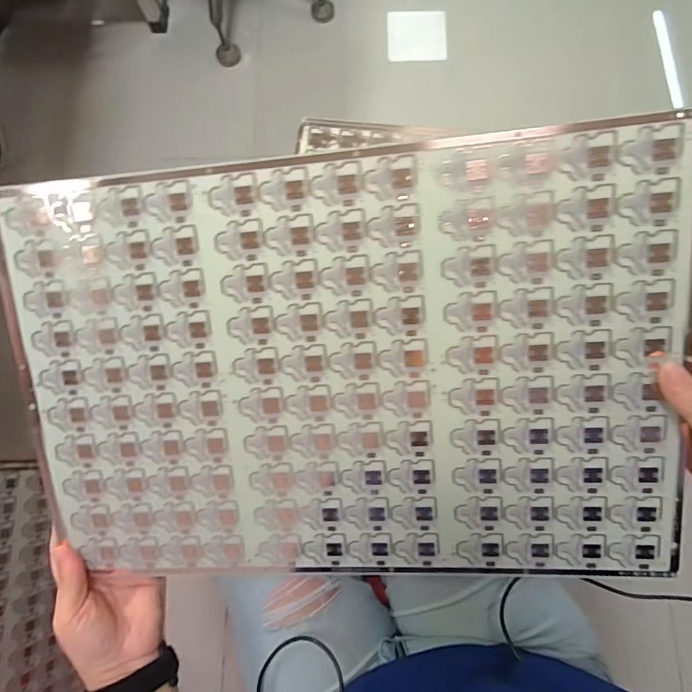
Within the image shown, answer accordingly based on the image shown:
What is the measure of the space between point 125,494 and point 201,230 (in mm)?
215

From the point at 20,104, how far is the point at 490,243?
3.857ft

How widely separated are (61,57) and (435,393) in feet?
4.004

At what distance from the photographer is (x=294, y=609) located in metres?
0.450

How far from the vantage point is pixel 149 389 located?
0.353 metres

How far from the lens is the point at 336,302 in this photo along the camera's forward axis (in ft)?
1.041

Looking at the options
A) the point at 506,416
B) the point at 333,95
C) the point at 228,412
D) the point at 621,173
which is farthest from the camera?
the point at 333,95

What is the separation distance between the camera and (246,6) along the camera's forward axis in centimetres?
113.3

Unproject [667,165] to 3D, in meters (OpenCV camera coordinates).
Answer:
(0.188, -0.105, 0.256)

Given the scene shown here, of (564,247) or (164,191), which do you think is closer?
(564,247)

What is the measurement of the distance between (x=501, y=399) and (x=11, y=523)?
61.8cm

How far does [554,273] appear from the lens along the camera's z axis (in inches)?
11.16

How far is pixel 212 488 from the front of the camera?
1.189ft

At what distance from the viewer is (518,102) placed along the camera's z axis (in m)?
1.967

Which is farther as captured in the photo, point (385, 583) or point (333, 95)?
point (333, 95)

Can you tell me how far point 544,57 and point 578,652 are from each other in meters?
2.148

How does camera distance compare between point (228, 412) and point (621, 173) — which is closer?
point (621, 173)

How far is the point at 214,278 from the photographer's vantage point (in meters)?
0.328

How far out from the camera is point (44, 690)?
610 millimetres

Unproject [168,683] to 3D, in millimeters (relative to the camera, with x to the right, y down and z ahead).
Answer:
(-143, 276, 388)

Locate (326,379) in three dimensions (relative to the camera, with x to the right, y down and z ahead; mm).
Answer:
(-13, 25, 330)

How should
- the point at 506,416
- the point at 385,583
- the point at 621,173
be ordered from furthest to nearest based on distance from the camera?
the point at 385,583, the point at 506,416, the point at 621,173

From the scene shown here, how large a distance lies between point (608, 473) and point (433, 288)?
0.174 m
